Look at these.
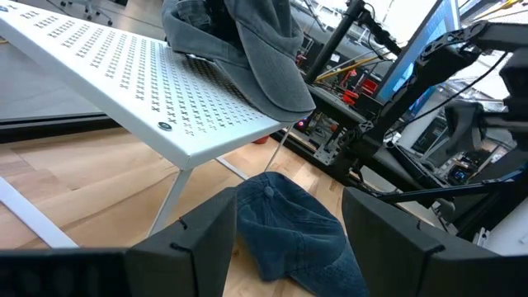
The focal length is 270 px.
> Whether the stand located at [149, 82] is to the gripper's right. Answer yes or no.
No
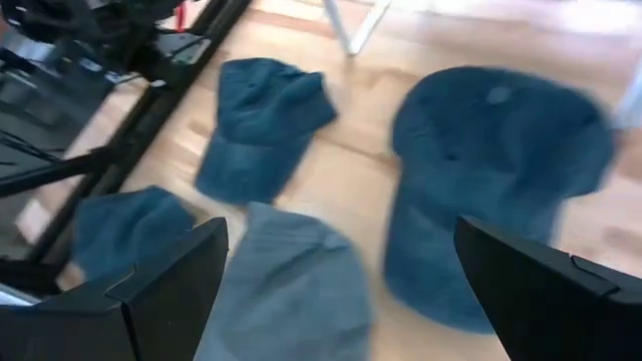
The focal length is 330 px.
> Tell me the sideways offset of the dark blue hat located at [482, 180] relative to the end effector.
Right 13.8 cm
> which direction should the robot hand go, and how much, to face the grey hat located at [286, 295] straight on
Left 4.0 cm; down 15.2 cm
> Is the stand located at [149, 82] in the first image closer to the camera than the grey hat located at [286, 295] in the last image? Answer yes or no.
Yes
